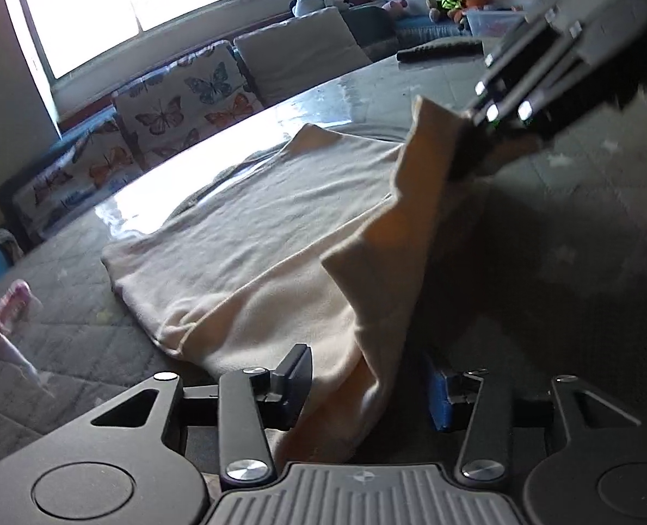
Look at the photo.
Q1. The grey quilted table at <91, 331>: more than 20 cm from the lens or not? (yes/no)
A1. Yes

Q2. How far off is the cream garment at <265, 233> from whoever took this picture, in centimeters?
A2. It's about 33.4 cm away.

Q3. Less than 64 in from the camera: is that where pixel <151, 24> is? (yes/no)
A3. No

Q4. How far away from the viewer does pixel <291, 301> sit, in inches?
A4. Approximately 8.9 in.

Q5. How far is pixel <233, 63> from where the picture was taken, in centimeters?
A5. Close to 174.3 cm.

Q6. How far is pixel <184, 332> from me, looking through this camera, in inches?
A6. About 9.5 in from the camera.

